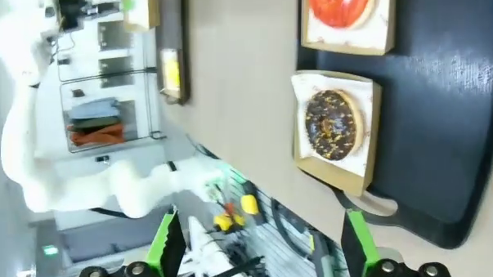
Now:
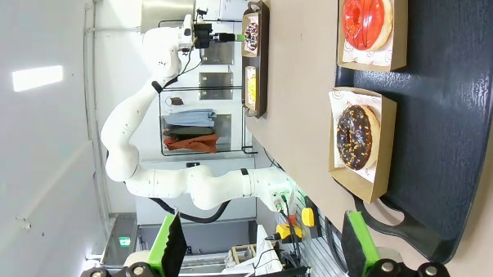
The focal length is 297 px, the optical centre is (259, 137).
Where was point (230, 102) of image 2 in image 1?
[132, 87]
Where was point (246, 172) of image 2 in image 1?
[174, 167]
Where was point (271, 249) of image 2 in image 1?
[211, 241]
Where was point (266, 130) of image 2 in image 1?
[194, 118]
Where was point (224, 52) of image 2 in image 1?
[122, 34]
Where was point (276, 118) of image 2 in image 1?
[206, 104]
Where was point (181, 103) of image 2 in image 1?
[83, 94]
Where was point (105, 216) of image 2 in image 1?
[25, 227]
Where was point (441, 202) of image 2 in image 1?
[442, 188]
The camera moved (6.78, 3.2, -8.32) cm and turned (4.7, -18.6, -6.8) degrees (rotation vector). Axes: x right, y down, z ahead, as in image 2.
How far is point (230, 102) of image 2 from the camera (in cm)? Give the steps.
In image 1: (132, 87)
Lens distortion: too large to triangulate
Depth by eye ≈ 445.3 cm
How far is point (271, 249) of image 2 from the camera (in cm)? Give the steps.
In image 1: (211, 241)
Lens distortion: too large to triangulate
Depth by eye ≈ 122.2 cm
